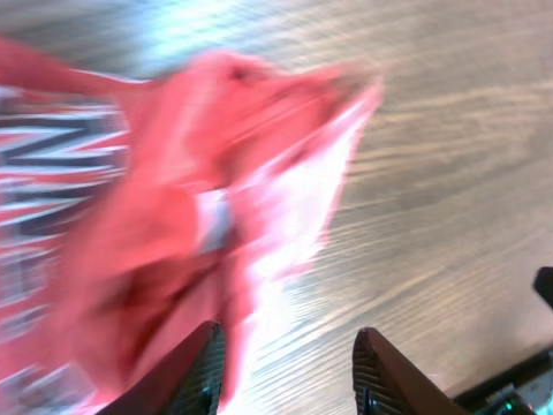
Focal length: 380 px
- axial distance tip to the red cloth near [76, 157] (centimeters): 6.9
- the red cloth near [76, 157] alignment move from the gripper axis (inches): left: 3.3 and up: 1.0
